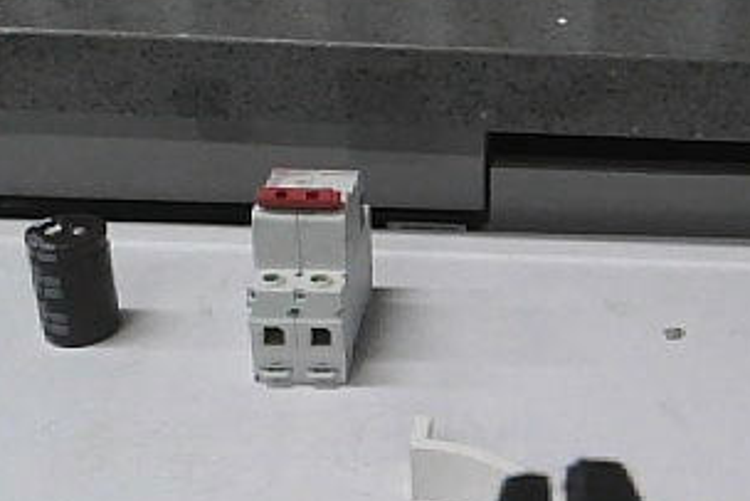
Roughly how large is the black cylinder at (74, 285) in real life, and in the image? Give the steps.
Real size ≈ 5.2 cm
Endpoints: (62, 215), (84, 344)
Size in the image = √((84 - 62)² + (344 - 215)²) = 131 px
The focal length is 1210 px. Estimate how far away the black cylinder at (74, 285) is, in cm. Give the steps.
Depth = focal length · real size / size in the image = 1210 · 5.2 / 131 = 48.0 cm
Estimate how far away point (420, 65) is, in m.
0.54
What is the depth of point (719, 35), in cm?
56.9
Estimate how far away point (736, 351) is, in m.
0.50
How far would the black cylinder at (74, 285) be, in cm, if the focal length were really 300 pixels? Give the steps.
Depth = focal length · real size / size in the image = 300 · 5.2 / 131 = 11.9 cm
